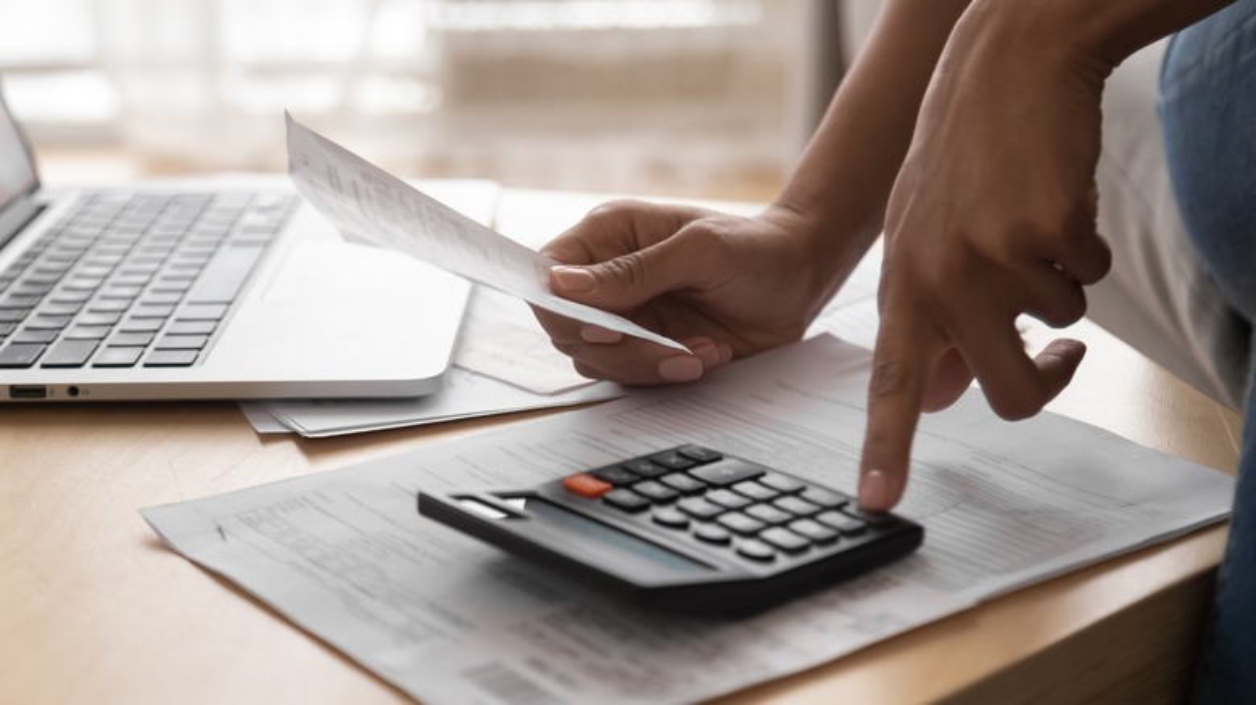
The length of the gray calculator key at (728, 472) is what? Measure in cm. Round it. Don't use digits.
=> two centimetres
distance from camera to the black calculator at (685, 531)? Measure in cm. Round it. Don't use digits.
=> sixty centimetres
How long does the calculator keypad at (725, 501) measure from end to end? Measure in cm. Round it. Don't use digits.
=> nine centimetres
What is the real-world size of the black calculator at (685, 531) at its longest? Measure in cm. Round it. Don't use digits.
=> fourteen centimetres
